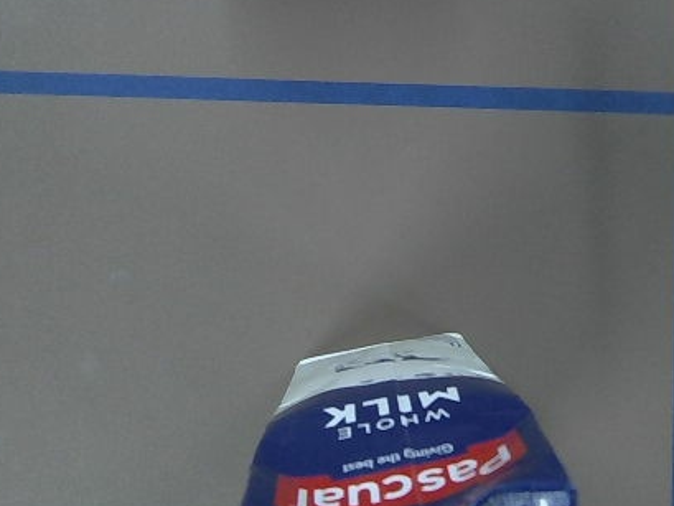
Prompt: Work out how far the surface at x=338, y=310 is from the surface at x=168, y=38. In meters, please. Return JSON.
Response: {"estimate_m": 0.14}

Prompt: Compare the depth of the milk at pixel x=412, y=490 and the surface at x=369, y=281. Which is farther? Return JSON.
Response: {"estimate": "surface at x=369, y=281"}

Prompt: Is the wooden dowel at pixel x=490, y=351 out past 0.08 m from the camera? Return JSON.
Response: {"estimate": null}

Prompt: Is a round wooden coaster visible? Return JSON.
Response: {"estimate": false}

